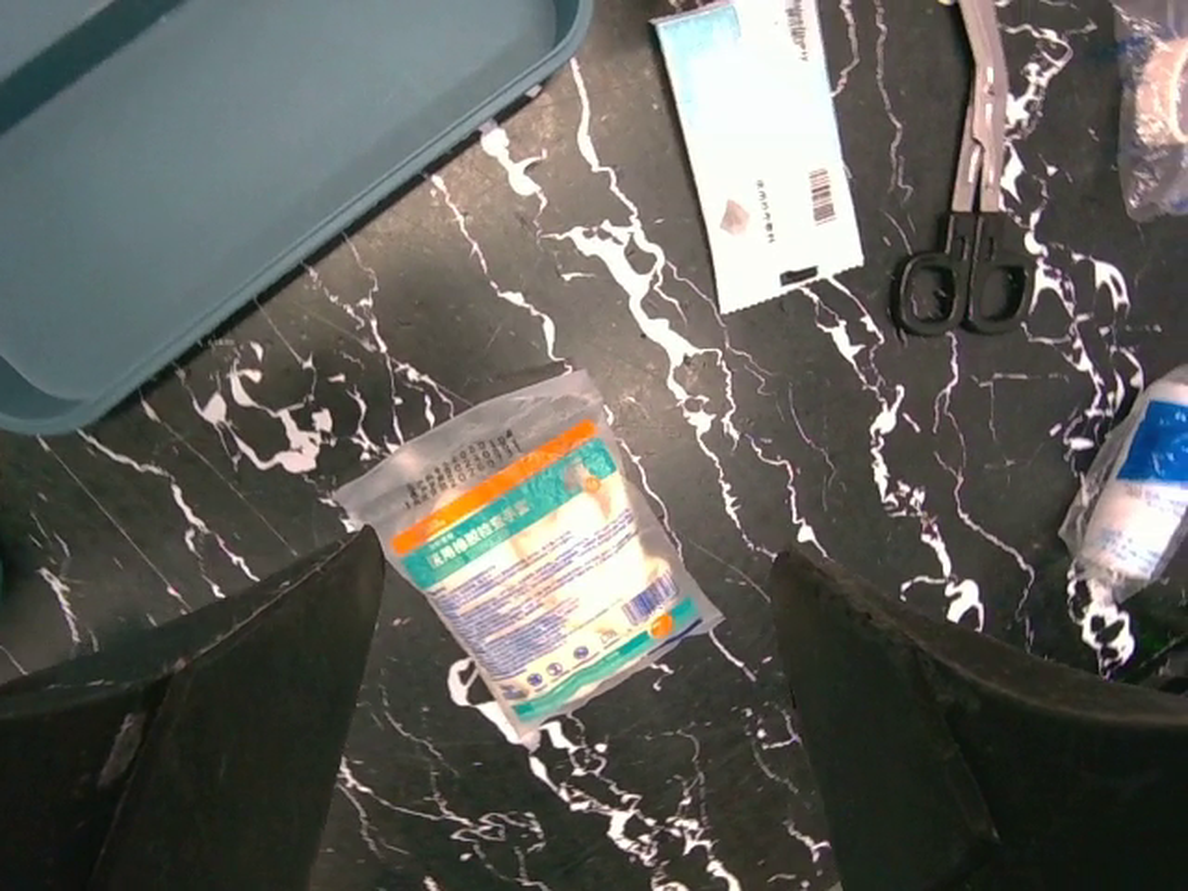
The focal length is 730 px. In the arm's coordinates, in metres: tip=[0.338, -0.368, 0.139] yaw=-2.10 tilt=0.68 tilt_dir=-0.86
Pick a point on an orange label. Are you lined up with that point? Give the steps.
Orange label: at (533, 463)
Where the gripper would land if it went straight down: (501, 438)
Error right in the picture ≈ 0.010 m
Error up in the picture ≈ -0.008 m
Picture right, in the arm's axes = (cos(yaw), sin(yaw)) = (cos(-2.10), sin(-2.10)) = (-0.505, -0.863)
Picture up, in the arm's axes = (-sin(yaw), cos(yaw)) = (0.863, -0.505)
Move = error right × picture right + error up × picture up = 0.010 × (-0.505, -0.863) + (-0.008) × (0.863, -0.505) = (-0.012, -0.005) m
Target = tip + move = (0.338, -0.368) + (-0.012, -0.005) = (0.326, -0.373) m
Length of the move = √((-0.012)² + (-0.005)²) = 0.013 m
Lined up (within 0.02 m)? 0.013 < 0.02, so yes
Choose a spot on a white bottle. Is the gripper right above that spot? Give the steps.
White bottle: at (1136, 524)
Where the gripper would land if it went straight down: (501, 438)
Error right in the picture ≈ 0.269 m
Error up in the picture ≈ -0.049 m
Picture right, in the arm's axes = (cos(yaw), sin(yaw)) = (cos(-2.10), sin(-2.10)) = (-0.505, -0.863)
Picture up, in the arm's axes = (-sin(yaw), cos(yaw)) = (0.863, -0.505)
Move = error right × picture right + error up × picture up = 0.269 × (-0.505, -0.863) + (-0.049) × (0.863, -0.505) = (-0.178, -0.207) m
Target = tip + move = (0.338, -0.368) + (-0.178, -0.207) = (0.160, -0.575) m
Length of the move = √((-0.178)² + (-0.207)²) = 0.273 m
Lined up (within 0.02 m)? 0.273 ≥ 0.02, so no
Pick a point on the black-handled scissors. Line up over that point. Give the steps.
Black-handled scissors: at (975, 268)
Where the gripper would land if it went straight down: (501, 438)
Error right in the picture ≈ 0.189 m
Error up in the picture ≈ 0.057 m
Picture right, in the arm's axes = (cos(yaw), sin(yaw)) = (cos(-2.10), sin(-2.10)) = (-0.505, -0.863)
Picture up, in the arm's axes = (-sin(yaw), cos(yaw)) = (0.863, -0.505)
Move = error right × picture right + error up × picture up = 0.189 × (-0.505, -0.863) + 0.057 × (0.863, -0.505) = (-0.046, -0.192) m
Target = tip + move = (0.338, -0.368) + (-0.046, -0.192) = (0.292, -0.560) m
Length of the move = √((-0.046)² + (-0.192)²) = 0.197 m
Already lined up (within 0.02 m)? 0.197 ≥ 0.02, so no
